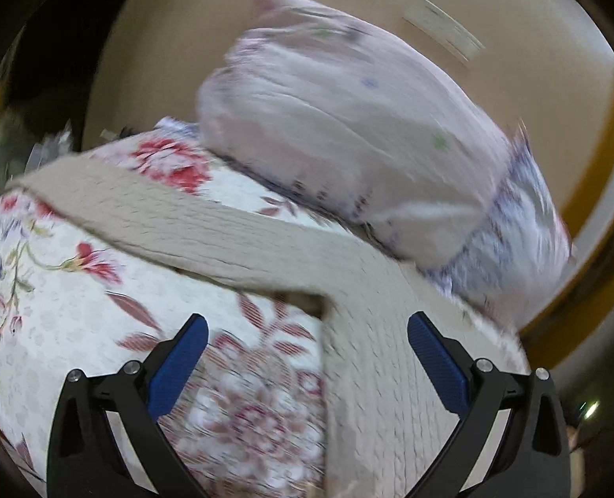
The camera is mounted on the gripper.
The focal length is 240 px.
| the spot at (498,279) distance from lens | 42cm |
| the spot at (454,344) distance from lens | 8cm |
| the spot at (284,283) distance from lens | 21cm |
| the spot at (381,294) distance from lens | 30cm |
| the spot at (149,342) distance from lens | 12cm |
| the spot at (263,404) distance from lens | 13cm |
| estimated depth of the spot at (164,427) | 9cm |
| d(the spot at (498,279), the spot at (149,342)) | 61cm |
